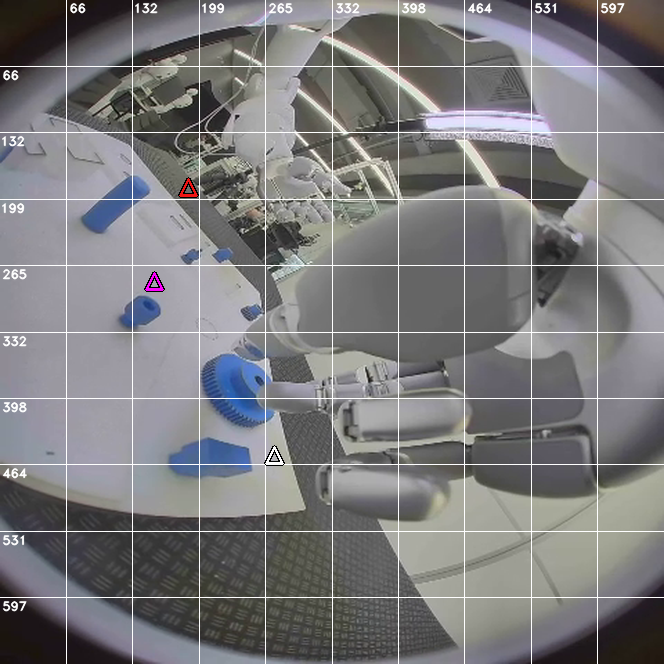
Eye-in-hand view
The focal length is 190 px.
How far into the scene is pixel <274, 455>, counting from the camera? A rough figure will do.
13 cm.
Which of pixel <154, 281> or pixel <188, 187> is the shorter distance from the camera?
Pixel <154, 281>.
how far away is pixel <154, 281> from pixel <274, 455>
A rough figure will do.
16 cm.
